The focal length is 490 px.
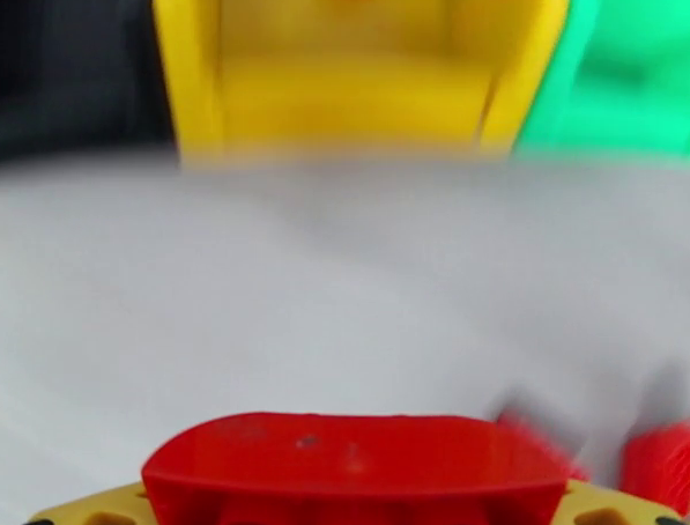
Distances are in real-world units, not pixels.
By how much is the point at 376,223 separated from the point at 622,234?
13.7cm

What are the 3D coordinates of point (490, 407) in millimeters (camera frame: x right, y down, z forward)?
(70, 68, 217)

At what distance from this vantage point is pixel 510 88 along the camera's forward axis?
15.0 centimetres

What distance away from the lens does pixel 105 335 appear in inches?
7.16

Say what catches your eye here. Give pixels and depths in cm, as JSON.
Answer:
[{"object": "red three-stud brick", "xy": [355, 503], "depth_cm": 6.1}, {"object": "black bin", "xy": [10, 46], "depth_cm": 16.3}]

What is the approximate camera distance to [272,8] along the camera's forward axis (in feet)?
0.605

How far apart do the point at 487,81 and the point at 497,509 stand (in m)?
0.137

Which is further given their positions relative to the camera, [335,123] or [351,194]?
[351,194]

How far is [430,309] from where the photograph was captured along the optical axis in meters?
0.207

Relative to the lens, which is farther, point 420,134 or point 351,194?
point 351,194

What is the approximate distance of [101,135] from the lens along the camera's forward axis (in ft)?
0.454

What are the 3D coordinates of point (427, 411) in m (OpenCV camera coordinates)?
(0.037, 0.067, 0.210)

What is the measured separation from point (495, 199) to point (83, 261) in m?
0.179

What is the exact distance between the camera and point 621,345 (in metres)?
0.231

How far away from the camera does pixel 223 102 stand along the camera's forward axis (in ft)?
0.463

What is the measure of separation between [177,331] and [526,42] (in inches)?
6.63

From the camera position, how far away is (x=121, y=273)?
0.597 feet

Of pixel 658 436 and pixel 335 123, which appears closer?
pixel 335 123
